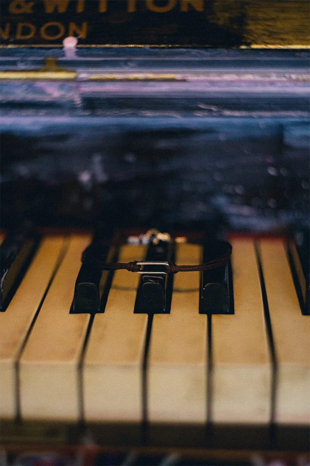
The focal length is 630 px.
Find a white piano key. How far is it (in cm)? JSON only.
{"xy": [55, 346], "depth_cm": 25.5}
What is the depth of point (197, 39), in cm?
26.1
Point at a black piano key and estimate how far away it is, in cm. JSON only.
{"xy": [94, 276], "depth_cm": 28.0}
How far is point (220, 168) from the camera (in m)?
0.342
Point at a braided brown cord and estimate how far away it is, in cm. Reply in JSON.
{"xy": [168, 266], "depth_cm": 28.2}
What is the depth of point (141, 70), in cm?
25.7
